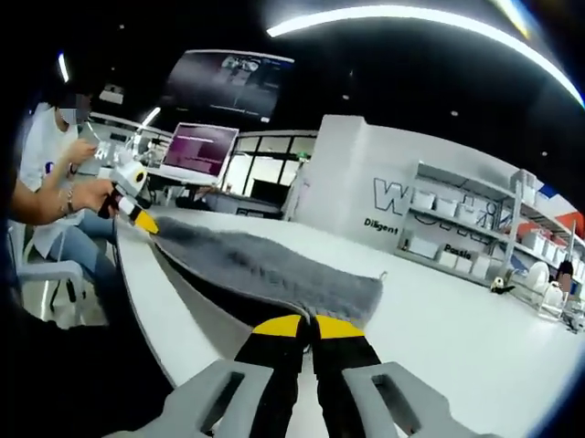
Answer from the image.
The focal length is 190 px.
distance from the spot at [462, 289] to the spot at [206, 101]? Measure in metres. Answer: 1.35 metres
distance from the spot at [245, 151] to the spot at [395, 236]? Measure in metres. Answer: 4.36 metres
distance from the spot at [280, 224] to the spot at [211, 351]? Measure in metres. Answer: 0.90 metres
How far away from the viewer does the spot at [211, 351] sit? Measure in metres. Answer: 0.12 metres
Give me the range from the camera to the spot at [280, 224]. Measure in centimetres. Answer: 101 centimetres
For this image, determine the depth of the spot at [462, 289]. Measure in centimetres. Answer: 58 centimetres
